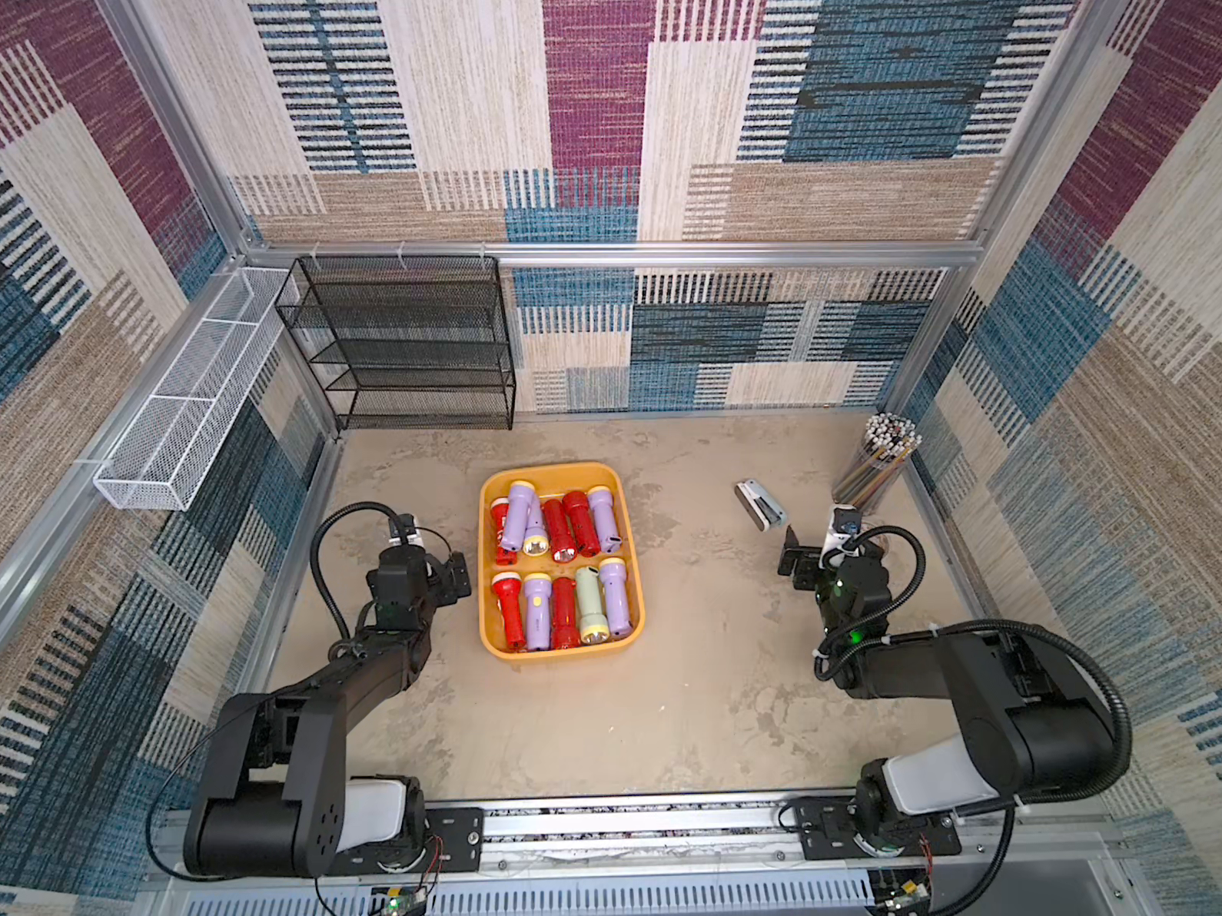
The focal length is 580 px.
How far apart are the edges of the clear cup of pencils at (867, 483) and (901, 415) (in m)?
0.12
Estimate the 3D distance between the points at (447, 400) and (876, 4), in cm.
92.4
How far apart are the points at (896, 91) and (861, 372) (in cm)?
53.2
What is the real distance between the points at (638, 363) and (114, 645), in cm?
92.2
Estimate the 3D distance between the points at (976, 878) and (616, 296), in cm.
98.2
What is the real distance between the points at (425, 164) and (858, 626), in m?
0.87
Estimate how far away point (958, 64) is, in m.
0.77
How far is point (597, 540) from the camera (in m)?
1.00
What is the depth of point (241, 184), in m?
0.88
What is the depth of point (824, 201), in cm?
91.8
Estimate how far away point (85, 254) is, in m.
0.66
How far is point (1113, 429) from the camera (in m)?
0.73
